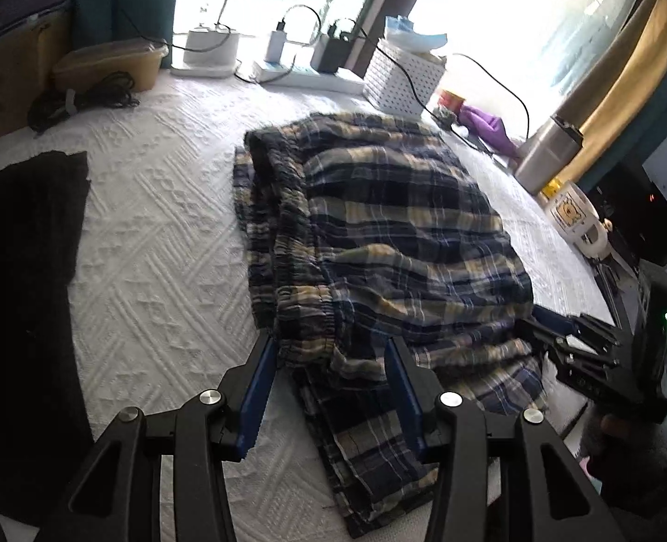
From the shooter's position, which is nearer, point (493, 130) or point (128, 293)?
point (128, 293)

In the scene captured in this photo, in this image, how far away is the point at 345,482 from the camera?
0.113 metres

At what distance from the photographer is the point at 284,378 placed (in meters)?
0.144

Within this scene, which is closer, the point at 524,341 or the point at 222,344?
the point at 222,344

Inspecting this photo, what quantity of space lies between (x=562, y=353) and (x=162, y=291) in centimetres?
28.3

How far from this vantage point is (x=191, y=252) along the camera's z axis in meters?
0.165

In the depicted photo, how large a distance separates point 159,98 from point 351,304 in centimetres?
33.1

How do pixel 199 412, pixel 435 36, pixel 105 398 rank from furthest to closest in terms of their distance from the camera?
pixel 435 36 → pixel 105 398 → pixel 199 412

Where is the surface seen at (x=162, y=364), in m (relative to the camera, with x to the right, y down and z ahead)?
(-0.087, 0.048, 0.123)

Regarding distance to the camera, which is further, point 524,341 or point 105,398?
point 524,341

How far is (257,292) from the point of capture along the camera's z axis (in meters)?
0.160

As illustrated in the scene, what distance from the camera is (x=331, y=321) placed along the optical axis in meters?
0.126

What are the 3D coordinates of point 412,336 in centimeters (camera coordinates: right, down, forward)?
(4.3, 3.6, 15.0)

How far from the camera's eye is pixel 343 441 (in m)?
0.121

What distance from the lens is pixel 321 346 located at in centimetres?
12.3

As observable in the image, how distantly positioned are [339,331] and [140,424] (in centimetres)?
8.9

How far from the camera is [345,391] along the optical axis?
0.137 meters

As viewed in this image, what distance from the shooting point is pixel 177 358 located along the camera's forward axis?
5.02 inches

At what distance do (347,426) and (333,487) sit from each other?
3.7cm

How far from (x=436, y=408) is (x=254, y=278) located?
124mm

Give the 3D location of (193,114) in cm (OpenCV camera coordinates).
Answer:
(-15.0, -16.9, 24.9)

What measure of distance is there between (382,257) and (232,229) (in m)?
0.102

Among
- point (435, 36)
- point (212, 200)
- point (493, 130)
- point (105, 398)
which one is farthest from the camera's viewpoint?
point (493, 130)
